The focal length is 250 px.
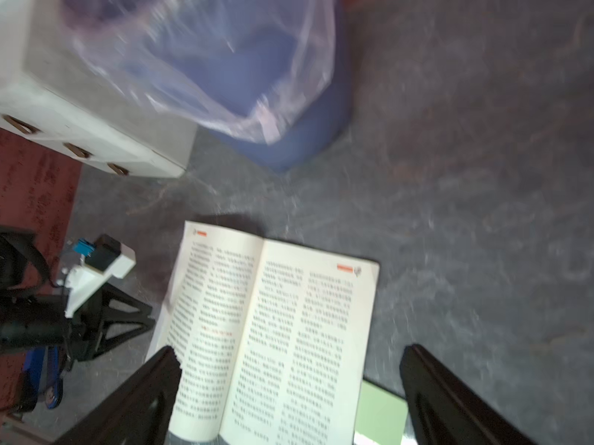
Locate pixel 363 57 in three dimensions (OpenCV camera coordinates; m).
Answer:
(0.106, -0.249, 0.405)

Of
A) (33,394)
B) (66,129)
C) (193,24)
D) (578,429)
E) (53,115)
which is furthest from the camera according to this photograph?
(33,394)

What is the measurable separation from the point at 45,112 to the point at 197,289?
31.0 cm

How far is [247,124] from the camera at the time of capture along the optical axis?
228mm

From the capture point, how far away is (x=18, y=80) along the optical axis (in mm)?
276

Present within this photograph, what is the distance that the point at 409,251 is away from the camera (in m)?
0.322

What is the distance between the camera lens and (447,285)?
0.985 feet

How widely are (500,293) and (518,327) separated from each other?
3.3cm

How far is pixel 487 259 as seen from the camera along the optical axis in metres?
0.292

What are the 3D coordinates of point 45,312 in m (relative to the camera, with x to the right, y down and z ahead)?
(-0.306, 0.102, 0.292)

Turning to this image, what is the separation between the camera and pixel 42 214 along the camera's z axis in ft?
1.964

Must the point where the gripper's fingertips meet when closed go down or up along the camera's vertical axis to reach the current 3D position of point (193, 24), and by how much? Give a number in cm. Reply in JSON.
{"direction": "up", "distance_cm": 16.2}

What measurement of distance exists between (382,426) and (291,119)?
329 mm

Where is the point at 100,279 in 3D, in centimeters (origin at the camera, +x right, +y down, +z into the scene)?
(-24.9, 6.8, 30.7)

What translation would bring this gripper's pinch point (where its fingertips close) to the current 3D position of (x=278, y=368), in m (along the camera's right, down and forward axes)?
(-0.023, 0.137, 0.247)

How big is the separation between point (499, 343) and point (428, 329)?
0.065 meters

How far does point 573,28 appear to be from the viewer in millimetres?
310

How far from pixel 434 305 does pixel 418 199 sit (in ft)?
0.403

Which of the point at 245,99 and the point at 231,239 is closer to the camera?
the point at 245,99

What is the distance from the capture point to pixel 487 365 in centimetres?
27.2

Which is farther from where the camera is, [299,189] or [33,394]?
[33,394]

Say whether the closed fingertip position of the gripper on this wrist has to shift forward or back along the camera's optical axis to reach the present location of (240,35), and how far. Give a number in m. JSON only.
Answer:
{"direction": "forward", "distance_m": 0.069}

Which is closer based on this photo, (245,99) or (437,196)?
(245,99)

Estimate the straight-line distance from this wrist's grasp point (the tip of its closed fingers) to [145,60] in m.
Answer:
0.196

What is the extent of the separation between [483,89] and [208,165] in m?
0.444

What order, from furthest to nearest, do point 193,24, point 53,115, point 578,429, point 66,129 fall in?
point 66,129 > point 53,115 > point 578,429 > point 193,24

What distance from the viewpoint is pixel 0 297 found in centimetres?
27.4
